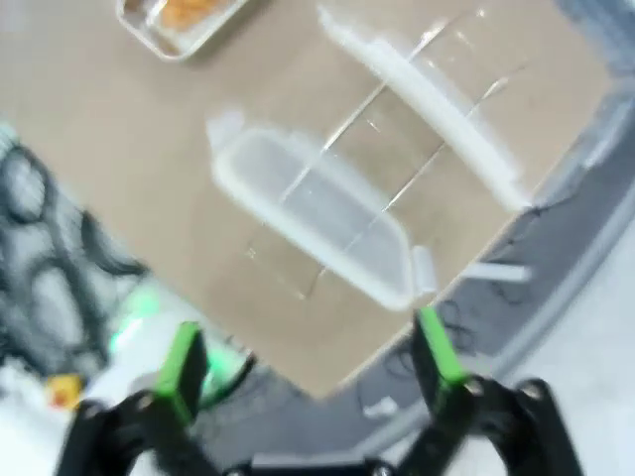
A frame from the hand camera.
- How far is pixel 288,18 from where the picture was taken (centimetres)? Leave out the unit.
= 33.2
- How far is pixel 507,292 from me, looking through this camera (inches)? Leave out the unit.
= 51.7
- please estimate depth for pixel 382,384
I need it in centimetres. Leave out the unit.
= 145.6
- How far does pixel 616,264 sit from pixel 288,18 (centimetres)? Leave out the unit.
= 154.2
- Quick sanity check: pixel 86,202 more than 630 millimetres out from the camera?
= no
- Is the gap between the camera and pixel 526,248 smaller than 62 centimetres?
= no
